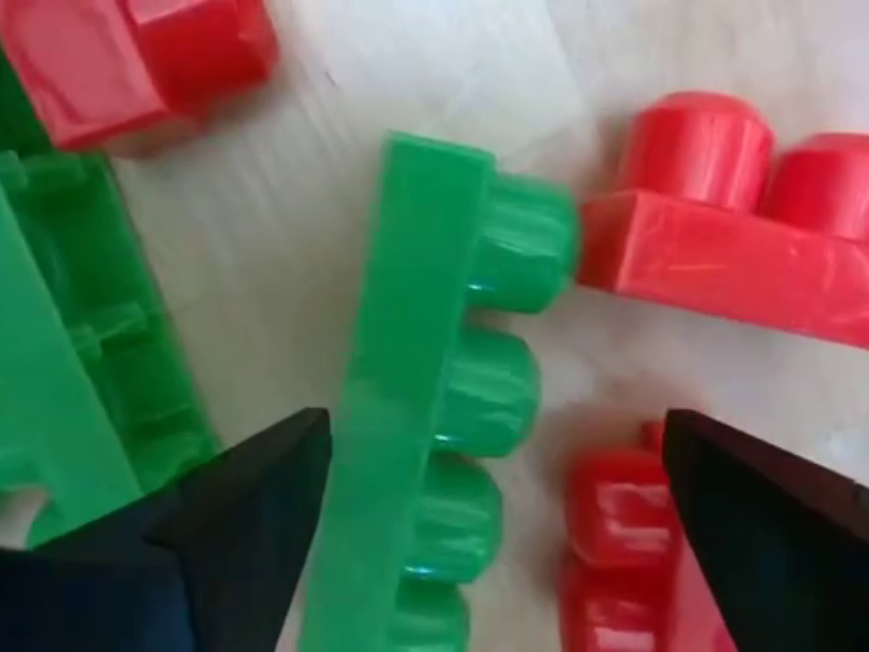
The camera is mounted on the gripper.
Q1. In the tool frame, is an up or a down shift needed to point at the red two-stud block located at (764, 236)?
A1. Up.

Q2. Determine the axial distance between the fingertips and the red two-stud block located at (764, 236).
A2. 1.0cm.

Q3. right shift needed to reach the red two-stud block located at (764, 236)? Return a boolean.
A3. True

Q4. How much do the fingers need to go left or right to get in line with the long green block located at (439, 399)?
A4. 1.1cm left.

